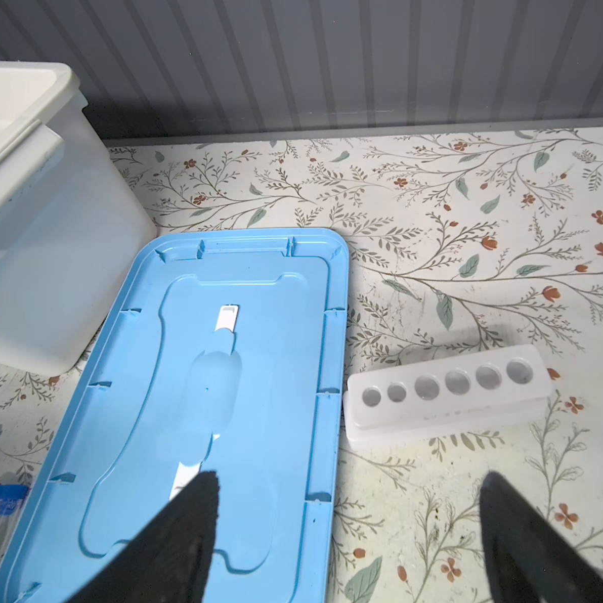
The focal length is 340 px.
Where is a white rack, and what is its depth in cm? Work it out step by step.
Location: (448, 393)
Edge pixels: (344, 415), (550, 379)
Size in the image = √((550 - 344)² + (415 - 379)²) = 209 px
Actual size ≈ 14.5 cm
Depth = focal length × actual size / size in the image = 340 × 14.5 / 209 = 23.6 cm
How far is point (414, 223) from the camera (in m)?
0.379
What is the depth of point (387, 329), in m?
0.322
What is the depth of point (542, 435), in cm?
26.2
